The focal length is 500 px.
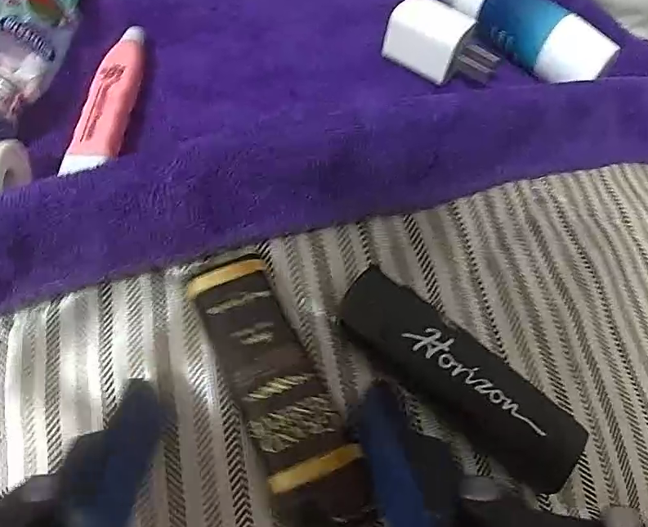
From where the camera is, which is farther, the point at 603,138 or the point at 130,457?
the point at 603,138

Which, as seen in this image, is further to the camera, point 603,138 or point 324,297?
point 603,138

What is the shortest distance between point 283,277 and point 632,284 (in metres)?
0.126

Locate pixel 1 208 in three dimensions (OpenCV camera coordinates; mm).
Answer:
(-77, -13, 102)

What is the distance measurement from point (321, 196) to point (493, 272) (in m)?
0.060

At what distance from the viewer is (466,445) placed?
122mm

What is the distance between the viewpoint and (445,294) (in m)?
0.147

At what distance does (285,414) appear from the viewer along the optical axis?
113 millimetres

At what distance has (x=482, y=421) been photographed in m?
0.117

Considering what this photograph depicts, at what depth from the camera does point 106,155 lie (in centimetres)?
14.0

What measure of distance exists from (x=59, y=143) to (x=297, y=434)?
0.126 m

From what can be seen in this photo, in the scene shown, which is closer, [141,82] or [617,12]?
[141,82]

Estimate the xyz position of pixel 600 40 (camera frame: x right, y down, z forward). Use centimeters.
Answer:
(12.1, -9.3, 17.6)

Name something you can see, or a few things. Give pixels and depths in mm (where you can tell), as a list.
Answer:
- blue-white bottle [527,32]: 188 mm
- clear bottle [14,56]
- purple towel [266,123]
- pink marker [102,105]: 150 mm
- white charger [430,47]: 179 mm

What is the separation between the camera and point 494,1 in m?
0.192

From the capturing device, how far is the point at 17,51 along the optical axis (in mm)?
142

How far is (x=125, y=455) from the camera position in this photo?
0.088 meters

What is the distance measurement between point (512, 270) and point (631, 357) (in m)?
0.052
